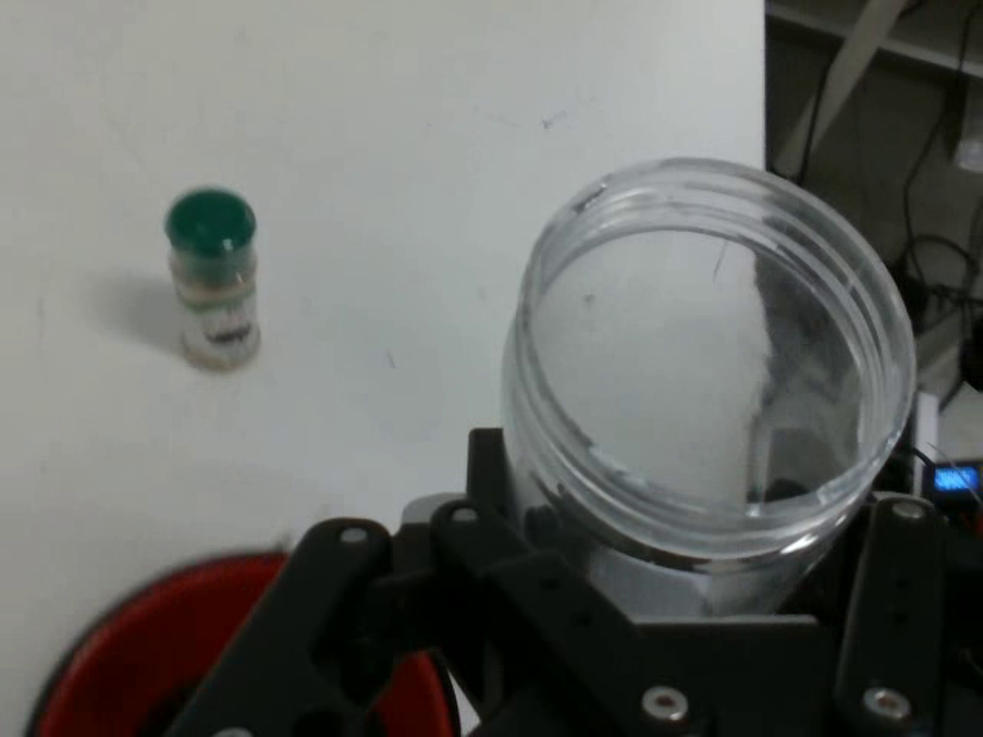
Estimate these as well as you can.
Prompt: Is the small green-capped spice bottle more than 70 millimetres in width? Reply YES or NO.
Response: NO

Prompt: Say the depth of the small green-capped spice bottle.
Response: The small green-capped spice bottle sits about 392 millimetres away.

